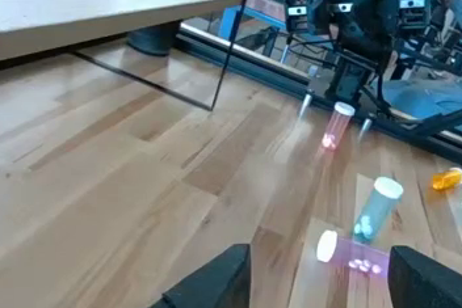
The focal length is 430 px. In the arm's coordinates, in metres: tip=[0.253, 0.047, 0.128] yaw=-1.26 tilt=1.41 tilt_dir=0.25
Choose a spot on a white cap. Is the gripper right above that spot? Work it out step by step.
White cap: pixel (386, 186)
Spot straight below the gripper: below the picture
Offset right in the picture ≈ 0.114 m
Offset up in the picture ≈ 0.256 m
Picture right, in the arm's axes = (cos(yaw), sin(yaw)) = (cos(-1.26), sin(-1.26)) = (0.306, -0.952)
Picture up, in the arm's axes = (-sin(yaw), cos(yaw)) = (0.952, 0.306)
Move = offset right · picture right + offset up · picture up = 0.114 · (0.306, -0.952) + 0.256 · (0.952, 0.306) = (0.279, -0.030) m
Target = tip + move = (0.253, 0.047) + (0.279, -0.030) = (0.532, 0.017) m
Length of the move = √(0.279² + (-0.030)²) = 0.281 m
Lined up (within 0.02 m)? 0.281 ≥ 0.02, so no
